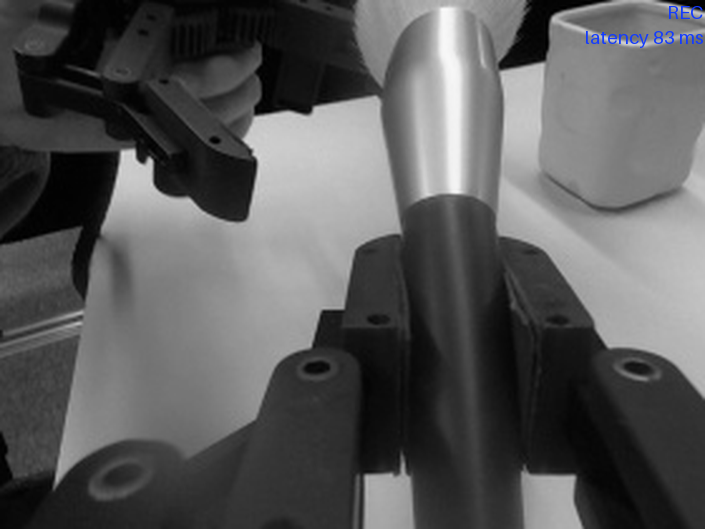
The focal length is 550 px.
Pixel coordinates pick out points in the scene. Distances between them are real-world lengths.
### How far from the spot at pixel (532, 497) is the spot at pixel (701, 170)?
Roughly 11.4 inches.

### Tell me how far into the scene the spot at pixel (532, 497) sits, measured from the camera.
Its depth is about 8.0 inches.

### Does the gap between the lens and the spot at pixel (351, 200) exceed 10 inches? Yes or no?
yes

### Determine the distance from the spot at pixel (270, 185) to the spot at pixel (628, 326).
About 10.6 inches, straight-line.

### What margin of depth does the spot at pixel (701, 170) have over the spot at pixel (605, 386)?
Roughly 12.0 inches farther from the camera.

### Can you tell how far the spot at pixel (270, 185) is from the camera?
16.5 inches, roughly.

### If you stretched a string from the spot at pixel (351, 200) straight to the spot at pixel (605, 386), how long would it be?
I get 13.1 inches.

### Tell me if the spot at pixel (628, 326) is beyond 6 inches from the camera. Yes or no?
yes

